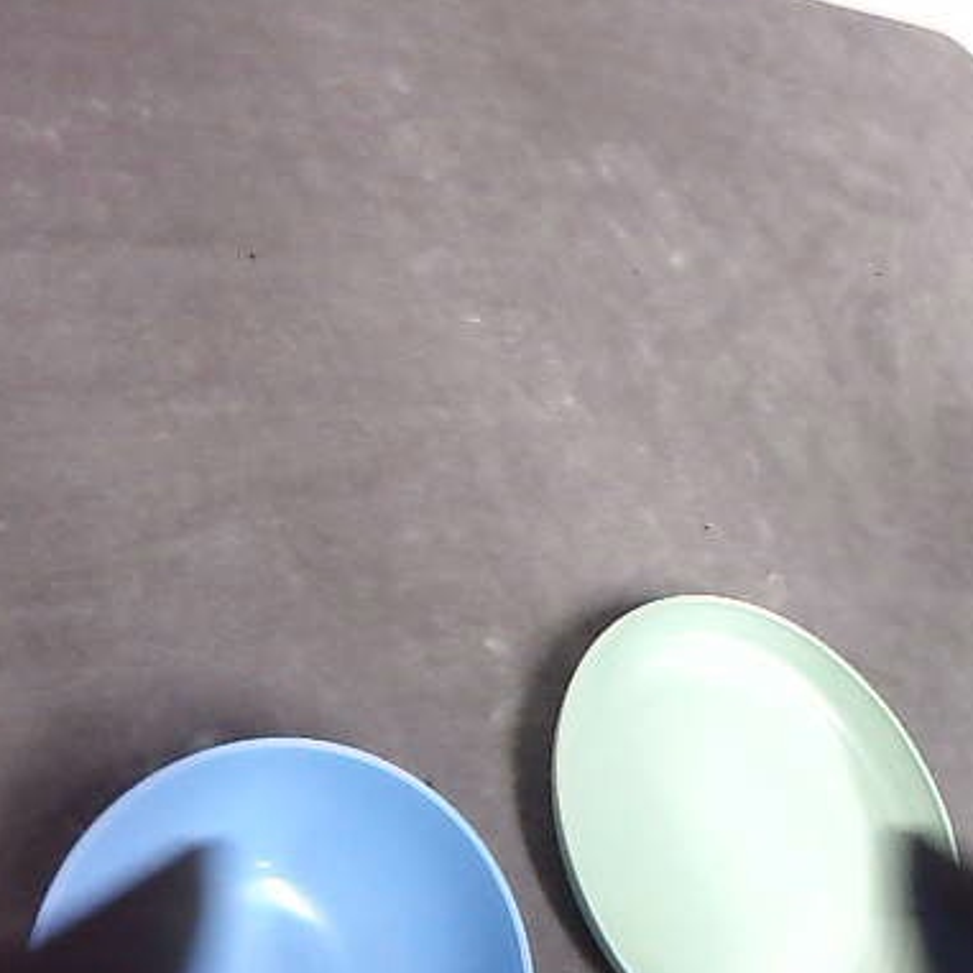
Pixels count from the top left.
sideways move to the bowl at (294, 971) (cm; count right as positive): -8.1
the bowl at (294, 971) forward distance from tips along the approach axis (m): 0.182
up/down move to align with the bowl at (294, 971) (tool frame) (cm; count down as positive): 16.0
